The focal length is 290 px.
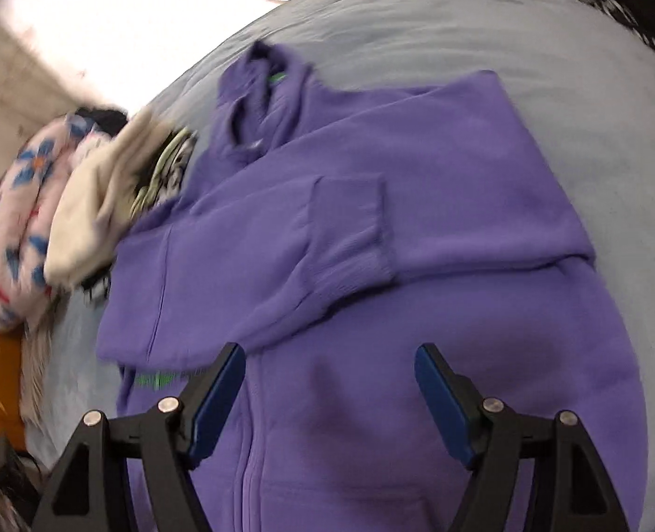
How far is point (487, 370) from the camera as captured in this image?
0.127 m

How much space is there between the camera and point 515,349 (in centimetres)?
12.3

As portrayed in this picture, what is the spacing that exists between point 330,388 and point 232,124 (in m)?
0.336

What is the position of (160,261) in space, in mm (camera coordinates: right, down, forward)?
(-196, -6, 294)

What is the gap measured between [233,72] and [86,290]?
1.631ft

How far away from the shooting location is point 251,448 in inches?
6.50

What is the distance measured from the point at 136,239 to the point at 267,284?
0.259 metres

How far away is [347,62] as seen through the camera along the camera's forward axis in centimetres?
32.4

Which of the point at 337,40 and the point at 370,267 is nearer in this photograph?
the point at 370,267

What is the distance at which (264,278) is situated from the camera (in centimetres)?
20.8

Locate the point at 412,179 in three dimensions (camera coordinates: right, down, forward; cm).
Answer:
(6.2, -6.3, 19.6)

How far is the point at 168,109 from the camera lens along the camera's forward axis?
666 mm

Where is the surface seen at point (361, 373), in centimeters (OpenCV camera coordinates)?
(2.0, 6.3, 16.0)

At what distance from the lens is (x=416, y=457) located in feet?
0.393

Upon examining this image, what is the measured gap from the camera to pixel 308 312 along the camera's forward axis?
0.184 m

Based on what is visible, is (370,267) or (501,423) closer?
(501,423)

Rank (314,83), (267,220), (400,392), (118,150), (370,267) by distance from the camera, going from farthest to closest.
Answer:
(118,150), (314,83), (267,220), (370,267), (400,392)

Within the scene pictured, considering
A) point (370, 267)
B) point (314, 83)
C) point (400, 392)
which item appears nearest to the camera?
point (400, 392)

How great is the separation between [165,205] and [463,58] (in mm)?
428

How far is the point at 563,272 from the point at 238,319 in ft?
0.736

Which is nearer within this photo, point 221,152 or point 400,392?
point 400,392

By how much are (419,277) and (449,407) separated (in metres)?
0.103

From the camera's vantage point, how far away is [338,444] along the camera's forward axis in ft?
0.469
